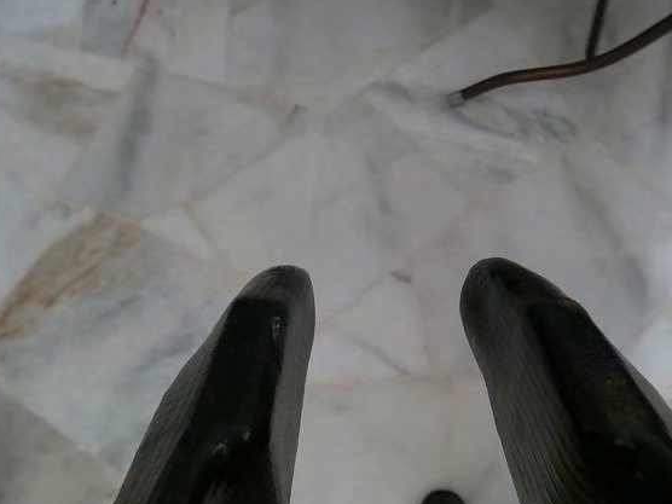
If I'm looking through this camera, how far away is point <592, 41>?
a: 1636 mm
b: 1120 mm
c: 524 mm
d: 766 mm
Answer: d
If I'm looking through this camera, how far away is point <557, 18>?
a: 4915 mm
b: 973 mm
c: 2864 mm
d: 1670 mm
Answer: b
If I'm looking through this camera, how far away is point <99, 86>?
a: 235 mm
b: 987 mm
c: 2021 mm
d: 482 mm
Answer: b
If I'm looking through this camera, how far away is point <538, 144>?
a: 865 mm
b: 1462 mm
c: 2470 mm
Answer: a
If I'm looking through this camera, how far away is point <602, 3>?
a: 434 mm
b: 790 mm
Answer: b
